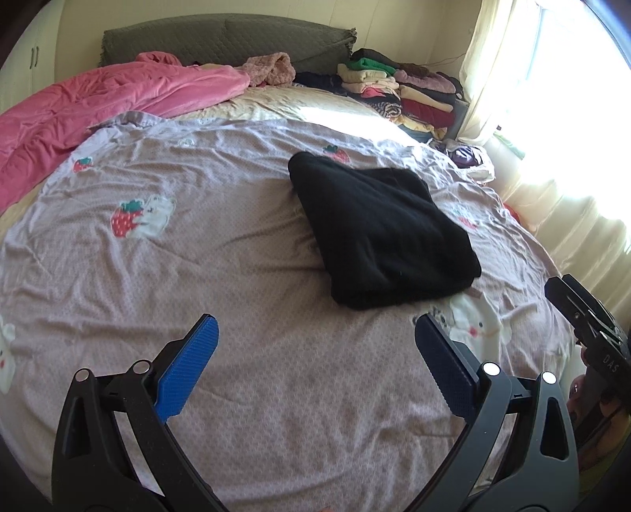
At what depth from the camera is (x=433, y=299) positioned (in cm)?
24.6

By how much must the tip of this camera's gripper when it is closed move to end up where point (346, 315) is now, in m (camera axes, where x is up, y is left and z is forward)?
(-0.023, -0.029, 0.085)

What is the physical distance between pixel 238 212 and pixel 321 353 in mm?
199

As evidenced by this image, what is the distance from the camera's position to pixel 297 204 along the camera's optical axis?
33.2cm

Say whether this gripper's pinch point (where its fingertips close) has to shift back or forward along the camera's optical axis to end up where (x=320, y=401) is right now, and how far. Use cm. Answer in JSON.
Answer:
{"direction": "forward", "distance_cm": 2.6}

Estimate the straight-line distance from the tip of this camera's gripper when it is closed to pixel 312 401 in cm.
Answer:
8.0

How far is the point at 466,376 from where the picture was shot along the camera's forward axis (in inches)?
2.38

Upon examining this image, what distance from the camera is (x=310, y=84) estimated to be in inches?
58.95

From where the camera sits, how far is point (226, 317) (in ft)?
0.62

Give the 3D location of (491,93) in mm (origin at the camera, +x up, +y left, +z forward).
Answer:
(1186, -1323, 1167)

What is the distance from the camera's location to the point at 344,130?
2.316 feet

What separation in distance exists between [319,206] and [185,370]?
0.21 meters

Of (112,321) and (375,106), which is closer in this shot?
(112,321)

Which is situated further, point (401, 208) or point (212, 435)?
point (401, 208)

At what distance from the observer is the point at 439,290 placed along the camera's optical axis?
0.24 meters

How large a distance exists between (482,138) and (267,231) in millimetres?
1910

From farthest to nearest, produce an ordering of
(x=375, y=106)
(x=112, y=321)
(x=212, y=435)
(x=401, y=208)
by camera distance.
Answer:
(x=375, y=106) → (x=401, y=208) → (x=112, y=321) → (x=212, y=435)

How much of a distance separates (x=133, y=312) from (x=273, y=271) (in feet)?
0.47

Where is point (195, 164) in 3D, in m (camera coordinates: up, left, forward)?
(0.143, 0.197, 0.347)

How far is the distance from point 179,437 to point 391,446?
0.516 feet

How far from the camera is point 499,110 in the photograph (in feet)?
3.94

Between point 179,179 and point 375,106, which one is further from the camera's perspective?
point 375,106

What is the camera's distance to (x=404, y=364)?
0.614ft

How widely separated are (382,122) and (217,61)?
1412 mm

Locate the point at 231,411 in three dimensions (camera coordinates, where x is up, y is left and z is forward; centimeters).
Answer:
(-11.2, 5.9, 13.6)

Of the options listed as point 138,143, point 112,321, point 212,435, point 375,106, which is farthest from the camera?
point 375,106

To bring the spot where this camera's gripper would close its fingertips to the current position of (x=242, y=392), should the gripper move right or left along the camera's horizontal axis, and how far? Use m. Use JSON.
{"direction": "left", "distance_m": 0.052}
